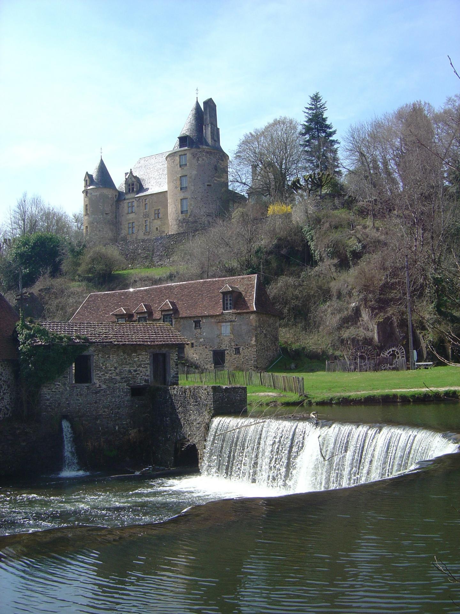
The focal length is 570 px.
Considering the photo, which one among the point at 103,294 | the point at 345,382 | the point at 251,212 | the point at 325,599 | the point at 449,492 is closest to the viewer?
the point at 325,599

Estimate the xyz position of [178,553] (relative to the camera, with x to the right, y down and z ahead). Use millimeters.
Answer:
(-897, 4253, 9836)

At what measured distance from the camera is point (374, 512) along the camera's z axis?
10.9 meters

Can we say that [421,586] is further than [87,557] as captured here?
No

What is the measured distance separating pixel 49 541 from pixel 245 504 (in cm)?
429

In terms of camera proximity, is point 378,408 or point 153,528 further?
point 378,408

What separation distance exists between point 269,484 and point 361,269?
82.1 feet

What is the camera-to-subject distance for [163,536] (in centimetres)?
1102

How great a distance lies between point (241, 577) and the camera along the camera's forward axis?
859cm

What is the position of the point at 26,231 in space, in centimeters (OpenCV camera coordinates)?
(-2365, -878, 6612)

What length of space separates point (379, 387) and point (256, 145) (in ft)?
119

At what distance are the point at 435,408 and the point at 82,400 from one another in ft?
44.7

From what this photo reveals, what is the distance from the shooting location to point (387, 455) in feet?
47.6

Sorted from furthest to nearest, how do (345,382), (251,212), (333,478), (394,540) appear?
(251,212)
(345,382)
(333,478)
(394,540)

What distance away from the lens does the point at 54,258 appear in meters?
55.6

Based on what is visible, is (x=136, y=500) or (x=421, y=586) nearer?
(x=421, y=586)

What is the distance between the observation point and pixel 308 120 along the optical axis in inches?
2248

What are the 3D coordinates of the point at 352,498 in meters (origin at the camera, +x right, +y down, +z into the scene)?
(2.60, 4.04, 12.04)

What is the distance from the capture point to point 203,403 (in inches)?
785

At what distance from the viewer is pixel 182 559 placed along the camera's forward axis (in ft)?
31.1

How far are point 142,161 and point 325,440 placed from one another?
56.4 meters

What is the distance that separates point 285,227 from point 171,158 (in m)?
17.7

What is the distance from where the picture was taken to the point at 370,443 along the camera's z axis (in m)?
15.0
